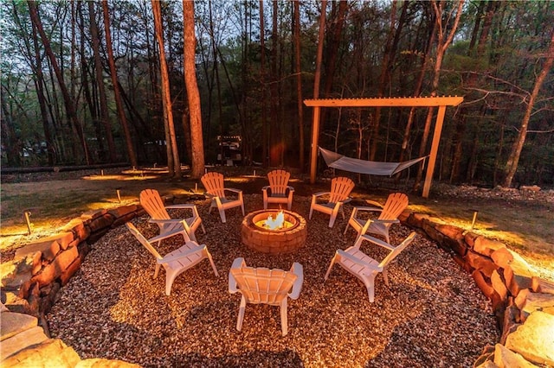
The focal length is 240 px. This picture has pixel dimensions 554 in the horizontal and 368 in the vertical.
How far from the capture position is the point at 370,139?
696 centimetres

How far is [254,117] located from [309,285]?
9.22 metres

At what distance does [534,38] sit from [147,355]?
823 centimetres

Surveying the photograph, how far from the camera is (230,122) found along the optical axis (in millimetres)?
12523

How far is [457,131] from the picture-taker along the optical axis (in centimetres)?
770

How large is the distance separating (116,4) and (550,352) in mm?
12563

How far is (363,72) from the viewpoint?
7.50m

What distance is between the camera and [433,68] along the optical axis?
5.60 m

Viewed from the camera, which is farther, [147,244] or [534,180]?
[534,180]

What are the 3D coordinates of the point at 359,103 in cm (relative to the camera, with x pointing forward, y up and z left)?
(474, 161, -164)

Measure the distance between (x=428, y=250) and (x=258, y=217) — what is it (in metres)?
2.30

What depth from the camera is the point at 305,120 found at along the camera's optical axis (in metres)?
10.2

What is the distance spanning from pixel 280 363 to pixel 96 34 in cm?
986

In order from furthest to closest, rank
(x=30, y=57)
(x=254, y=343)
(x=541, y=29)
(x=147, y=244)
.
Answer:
1. (x=30, y=57)
2. (x=541, y=29)
3. (x=147, y=244)
4. (x=254, y=343)

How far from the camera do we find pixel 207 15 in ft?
28.4

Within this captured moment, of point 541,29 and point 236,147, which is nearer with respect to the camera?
point 541,29

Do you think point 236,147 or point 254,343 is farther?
point 236,147

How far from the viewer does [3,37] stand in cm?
793

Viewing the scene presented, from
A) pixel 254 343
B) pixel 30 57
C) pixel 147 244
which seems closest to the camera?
pixel 254 343

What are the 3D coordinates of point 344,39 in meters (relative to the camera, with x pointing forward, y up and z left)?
(8.03, 4.88, -2.29)

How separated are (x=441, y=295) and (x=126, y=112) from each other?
14390 mm

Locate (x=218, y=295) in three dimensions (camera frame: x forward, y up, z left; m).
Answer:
(2.26, -1.06, 0.55)

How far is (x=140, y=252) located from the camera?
2900mm
